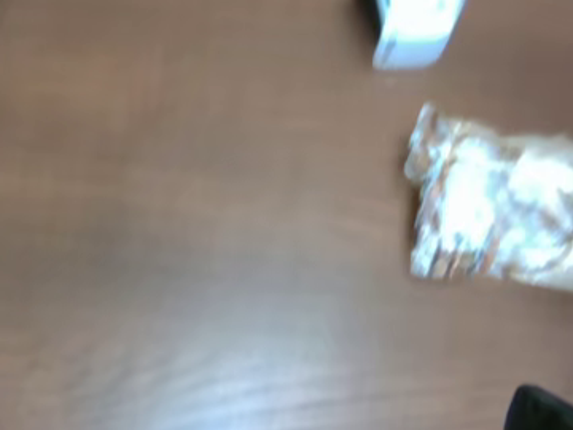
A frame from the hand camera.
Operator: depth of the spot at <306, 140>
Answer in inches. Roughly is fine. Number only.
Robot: 21
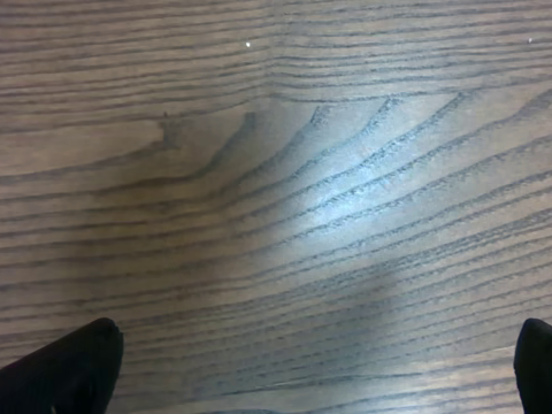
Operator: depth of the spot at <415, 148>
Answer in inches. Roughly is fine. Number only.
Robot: 6
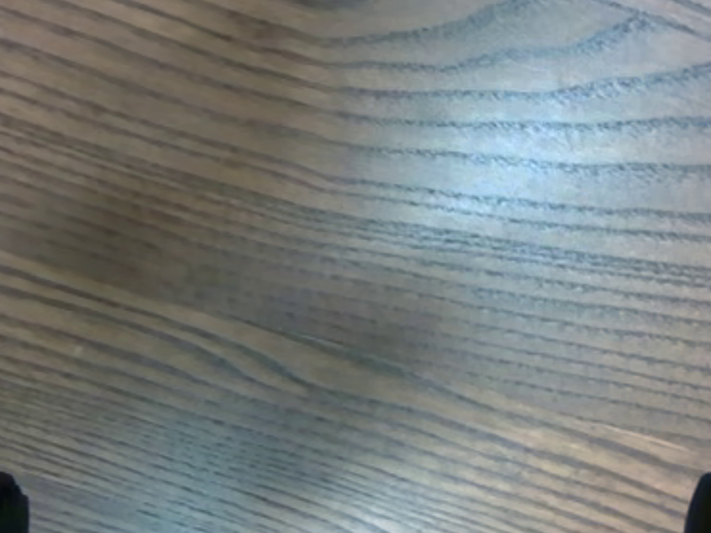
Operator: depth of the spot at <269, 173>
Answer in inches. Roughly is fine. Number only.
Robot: 7
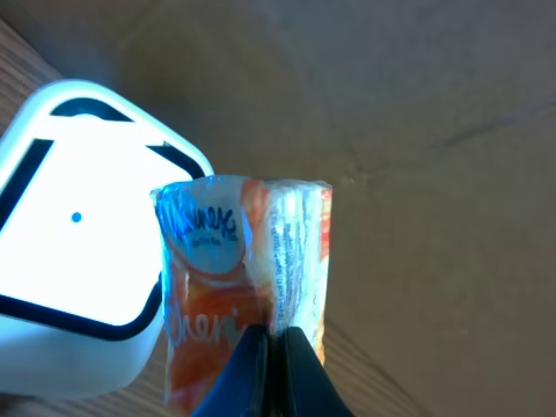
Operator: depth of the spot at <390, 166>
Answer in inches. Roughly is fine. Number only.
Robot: 9
